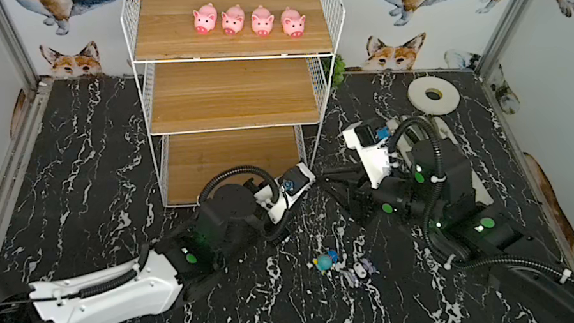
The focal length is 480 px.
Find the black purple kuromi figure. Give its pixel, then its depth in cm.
(362, 269), 87.9 cm
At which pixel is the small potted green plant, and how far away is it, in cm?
(339, 65), 105.3 cm
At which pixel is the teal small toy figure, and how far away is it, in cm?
(324, 262), 89.9 cm
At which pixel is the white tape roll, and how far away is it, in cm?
(428, 93), 119.9 cm
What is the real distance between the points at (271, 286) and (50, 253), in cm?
43.4
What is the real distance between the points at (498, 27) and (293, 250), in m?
0.753
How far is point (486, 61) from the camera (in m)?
1.234
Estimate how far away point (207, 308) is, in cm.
86.7
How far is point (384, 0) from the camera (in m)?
1.118
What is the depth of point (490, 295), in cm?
87.9
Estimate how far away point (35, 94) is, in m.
1.248
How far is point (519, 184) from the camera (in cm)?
103.5
